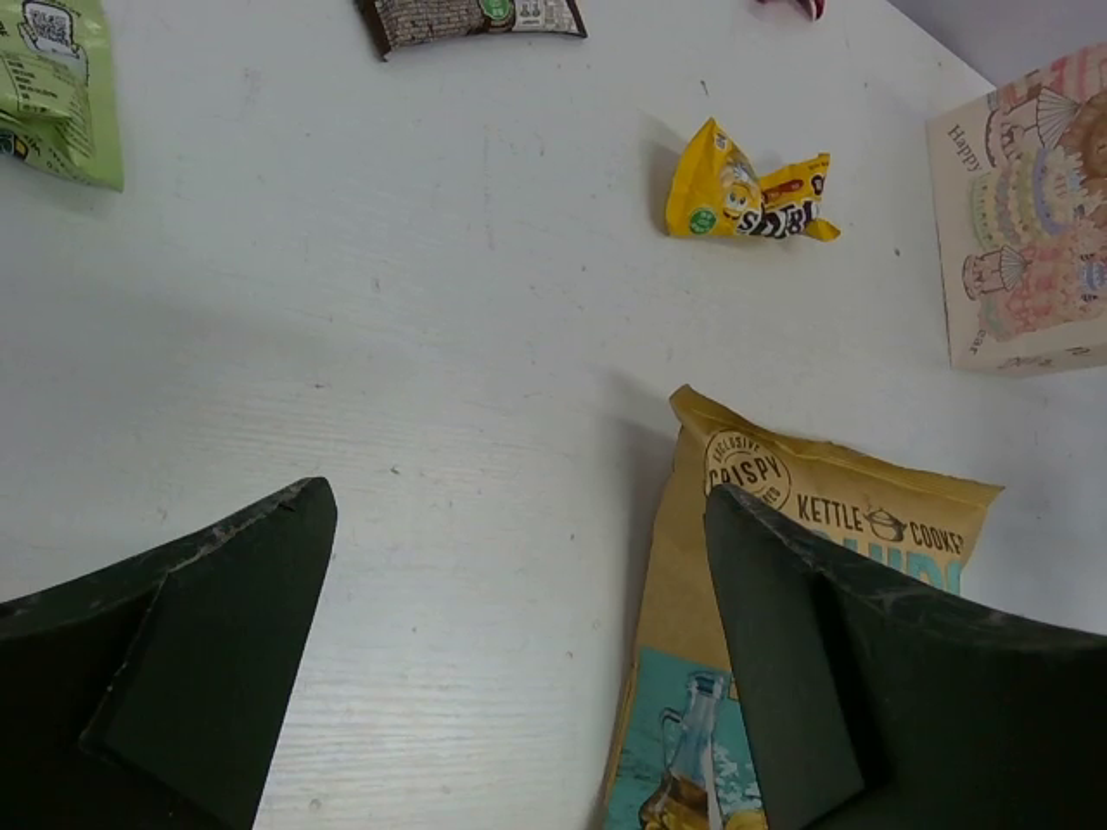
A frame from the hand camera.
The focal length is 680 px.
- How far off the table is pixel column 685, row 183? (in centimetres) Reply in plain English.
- Measured up from the table, pixel column 685, row 183 is at 2.0 cm.
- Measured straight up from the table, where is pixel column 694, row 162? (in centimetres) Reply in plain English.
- Relative to the table, the height of pixel column 694, row 162 is 2.6 cm.
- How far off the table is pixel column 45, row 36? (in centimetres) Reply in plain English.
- Pixel column 45, row 36 is 1.6 cm above the table.
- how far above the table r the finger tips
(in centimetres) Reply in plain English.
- The tool tip's height over the table is 15.0 cm.
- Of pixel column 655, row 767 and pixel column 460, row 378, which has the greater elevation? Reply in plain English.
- The one that's higher is pixel column 655, row 767.
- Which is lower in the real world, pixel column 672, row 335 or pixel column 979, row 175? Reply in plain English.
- The one that's lower is pixel column 672, row 335.
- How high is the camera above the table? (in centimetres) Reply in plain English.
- The lens's height over the table is 28.2 cm.
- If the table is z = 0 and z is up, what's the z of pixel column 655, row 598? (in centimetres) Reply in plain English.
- Relative to the table, the height of pixel column 655, row 598 is 1.9 cm.
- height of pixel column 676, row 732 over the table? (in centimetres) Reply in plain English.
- Relative to the table, the height of pixel column 676, row 732 is 3.7 cm.
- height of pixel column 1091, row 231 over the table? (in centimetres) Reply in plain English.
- Pixel column 1091, row 231 is 10.1 cm above the table.
